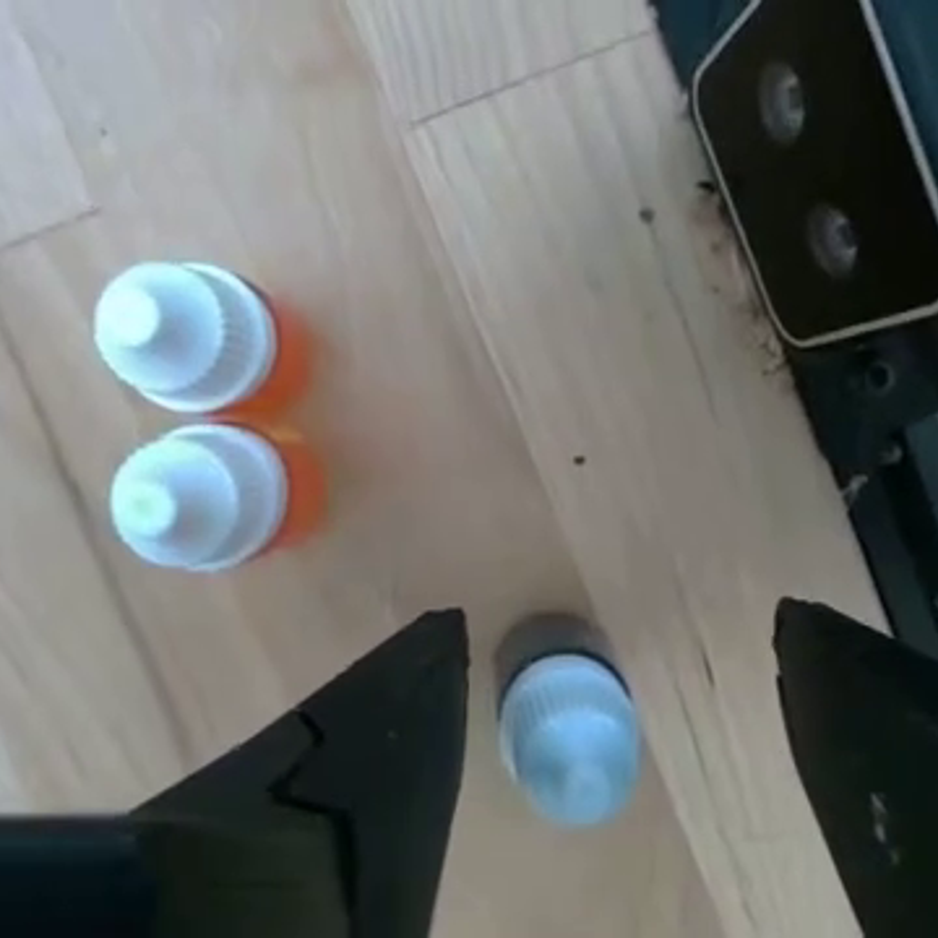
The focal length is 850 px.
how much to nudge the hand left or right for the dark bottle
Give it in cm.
left by 0.7cm

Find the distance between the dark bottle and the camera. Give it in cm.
approx. 9.5cm

